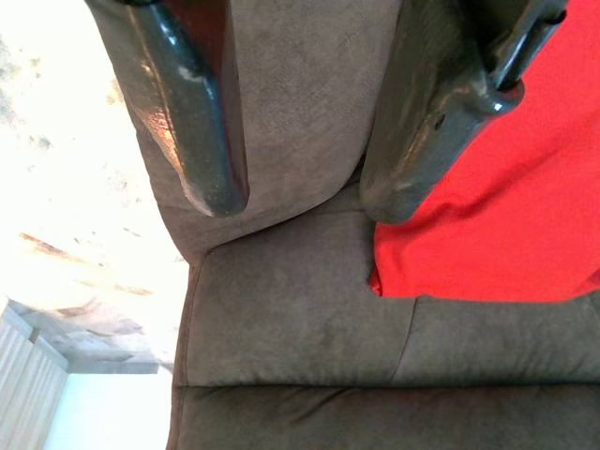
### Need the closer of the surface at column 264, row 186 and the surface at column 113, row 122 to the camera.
The closer one is the surface at column 264, row 186.

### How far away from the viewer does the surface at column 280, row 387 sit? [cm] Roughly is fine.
I'd estimate 45 centimeters.

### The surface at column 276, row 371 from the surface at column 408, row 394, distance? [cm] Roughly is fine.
It comes to 17 centimeters.

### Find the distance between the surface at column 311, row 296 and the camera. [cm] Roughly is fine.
Approximately 47 centimeters.

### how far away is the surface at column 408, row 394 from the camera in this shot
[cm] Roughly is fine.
About 46 centimeters from the camera.

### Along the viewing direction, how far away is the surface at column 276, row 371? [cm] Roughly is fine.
Depth: 46 centimeters.

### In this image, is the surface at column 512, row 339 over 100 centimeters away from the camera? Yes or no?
No

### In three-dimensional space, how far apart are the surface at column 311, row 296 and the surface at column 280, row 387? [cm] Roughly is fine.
Somewhere around 12 centimeters.

